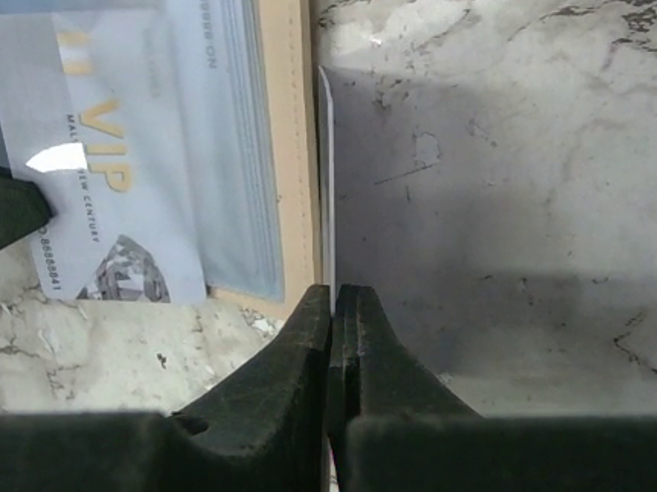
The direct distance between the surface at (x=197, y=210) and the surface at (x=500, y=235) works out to 8.3 cm.
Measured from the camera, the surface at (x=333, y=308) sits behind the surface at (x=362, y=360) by 3.1 cm.
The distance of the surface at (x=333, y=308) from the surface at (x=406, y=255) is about 4.0 cm.
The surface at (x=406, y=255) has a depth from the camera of 16.2 cm.
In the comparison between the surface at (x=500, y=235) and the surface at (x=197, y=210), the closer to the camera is the surface at (x=500, y=235).
